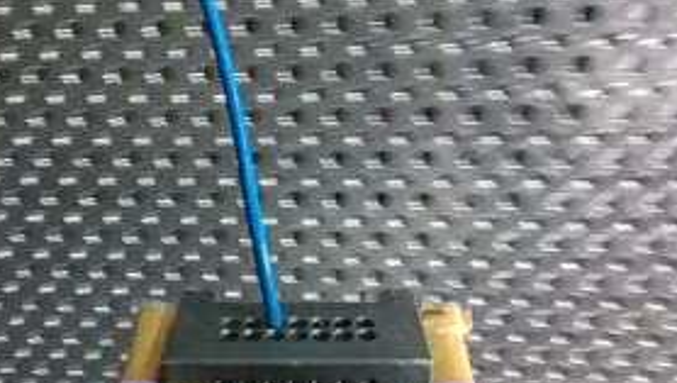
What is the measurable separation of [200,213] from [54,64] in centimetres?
9.5

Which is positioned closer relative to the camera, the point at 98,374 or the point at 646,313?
the point at 646,313

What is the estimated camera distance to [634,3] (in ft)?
1.000

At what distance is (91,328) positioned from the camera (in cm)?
38.0

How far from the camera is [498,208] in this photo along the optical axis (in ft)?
1.113

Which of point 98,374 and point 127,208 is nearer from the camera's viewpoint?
point 127,208

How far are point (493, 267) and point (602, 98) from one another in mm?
89

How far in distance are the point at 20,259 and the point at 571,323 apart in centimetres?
27.6

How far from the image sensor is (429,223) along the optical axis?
0.344m

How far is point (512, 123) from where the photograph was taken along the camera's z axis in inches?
12.80

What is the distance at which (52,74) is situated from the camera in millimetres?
333

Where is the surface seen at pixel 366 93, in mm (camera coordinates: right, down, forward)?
(12, -43, 327)

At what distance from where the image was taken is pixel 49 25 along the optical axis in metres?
0.325

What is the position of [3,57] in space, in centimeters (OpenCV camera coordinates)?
(-15.4, -6.2, 33.3)

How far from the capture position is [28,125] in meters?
0.343

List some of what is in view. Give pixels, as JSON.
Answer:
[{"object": "thin blue cable", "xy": [237, 118]}, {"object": "black plastic connector block", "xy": [295, 345]}]

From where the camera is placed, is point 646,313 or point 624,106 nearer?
point 624,106

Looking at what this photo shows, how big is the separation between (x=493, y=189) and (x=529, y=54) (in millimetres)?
60
